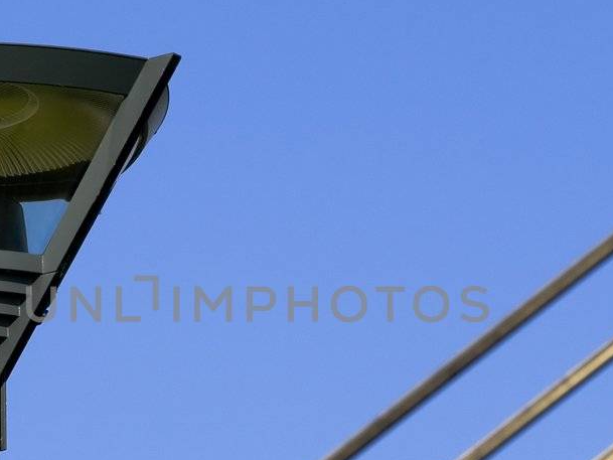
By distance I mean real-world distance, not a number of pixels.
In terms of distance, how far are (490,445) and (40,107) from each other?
1119 millimetres

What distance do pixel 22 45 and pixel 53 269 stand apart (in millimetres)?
427

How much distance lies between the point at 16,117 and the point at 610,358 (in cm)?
120

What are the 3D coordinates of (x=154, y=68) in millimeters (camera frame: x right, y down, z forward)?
(-233, -247, 6389)

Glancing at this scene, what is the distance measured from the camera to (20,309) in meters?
6.37

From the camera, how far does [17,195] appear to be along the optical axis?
6.48 metres

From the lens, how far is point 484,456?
6991mm

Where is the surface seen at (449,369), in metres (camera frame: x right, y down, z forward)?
(0.25, 0.24, 7.20)

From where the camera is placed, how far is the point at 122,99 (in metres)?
6.39

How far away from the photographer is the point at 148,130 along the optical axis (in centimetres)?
654

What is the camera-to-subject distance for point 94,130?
6.41 metres

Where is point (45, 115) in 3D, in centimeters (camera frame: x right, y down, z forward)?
(-40, -17, 633)

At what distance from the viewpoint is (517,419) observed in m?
7.00

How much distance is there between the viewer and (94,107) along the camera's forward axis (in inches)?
251

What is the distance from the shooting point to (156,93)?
21.0ft
